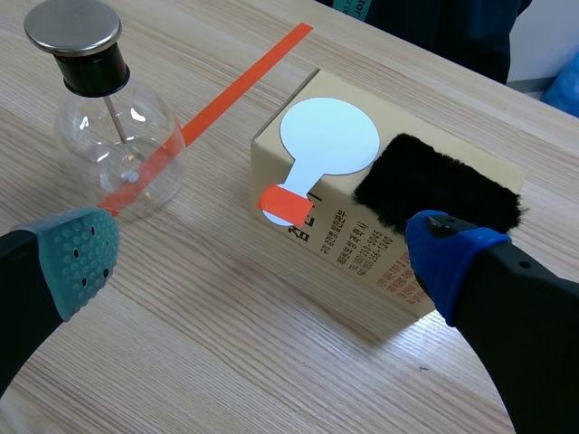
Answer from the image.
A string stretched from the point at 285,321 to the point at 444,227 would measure 20.9 cm.
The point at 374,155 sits 24.1 cm from the camera.
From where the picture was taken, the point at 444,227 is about 9.6 cm away.
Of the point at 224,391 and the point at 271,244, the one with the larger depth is the point at 271,244.
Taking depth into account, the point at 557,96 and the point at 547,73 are 11.0 cm apart.
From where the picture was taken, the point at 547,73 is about 151.7 cm away.
